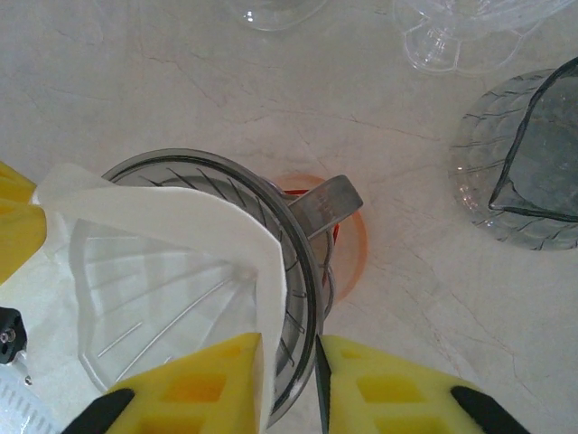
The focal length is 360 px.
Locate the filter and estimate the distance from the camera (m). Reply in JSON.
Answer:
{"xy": [172, 226], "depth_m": 0.120}

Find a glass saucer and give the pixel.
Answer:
(479, 181)

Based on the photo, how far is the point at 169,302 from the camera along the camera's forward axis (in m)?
0.16

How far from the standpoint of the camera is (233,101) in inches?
11.53

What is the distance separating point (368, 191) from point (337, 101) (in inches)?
2.84

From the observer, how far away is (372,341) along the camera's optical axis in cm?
26.5

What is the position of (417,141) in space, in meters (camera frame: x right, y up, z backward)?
(0.095, 0.055, -0.254)

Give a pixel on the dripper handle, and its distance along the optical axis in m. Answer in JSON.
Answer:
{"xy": [325, 201], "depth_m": 0.121}

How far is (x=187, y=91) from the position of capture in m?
0.30

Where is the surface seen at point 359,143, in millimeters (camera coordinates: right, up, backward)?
(56, 56, -265)

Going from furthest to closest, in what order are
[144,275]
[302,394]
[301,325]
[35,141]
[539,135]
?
[35,141]
[302,394]
[539,135]
[144,275]
[301,325]

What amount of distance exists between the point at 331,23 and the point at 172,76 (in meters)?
0.14

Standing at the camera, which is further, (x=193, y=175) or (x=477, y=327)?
(x=477, y=327)

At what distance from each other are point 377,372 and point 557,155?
235 millimetres

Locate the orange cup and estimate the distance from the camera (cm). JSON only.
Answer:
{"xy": [350, 243], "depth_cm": 26.8}

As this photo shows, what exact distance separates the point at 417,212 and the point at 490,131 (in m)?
0.07

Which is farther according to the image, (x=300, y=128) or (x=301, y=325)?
(x=300, y=128)

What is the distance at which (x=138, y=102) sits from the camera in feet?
1.04

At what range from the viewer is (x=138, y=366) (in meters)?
0.15

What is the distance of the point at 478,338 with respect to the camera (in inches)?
9.66

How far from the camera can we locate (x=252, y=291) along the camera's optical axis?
0.17 metres
